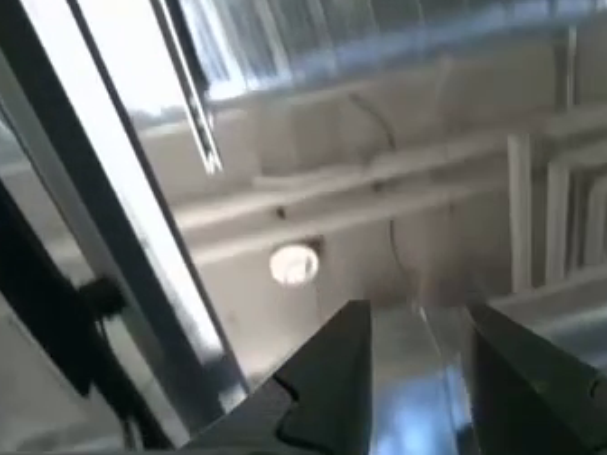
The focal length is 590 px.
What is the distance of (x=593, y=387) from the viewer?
70 mm

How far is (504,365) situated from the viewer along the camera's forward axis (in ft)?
0.266

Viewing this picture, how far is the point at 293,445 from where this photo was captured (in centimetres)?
5.8

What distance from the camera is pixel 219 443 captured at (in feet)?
0.194
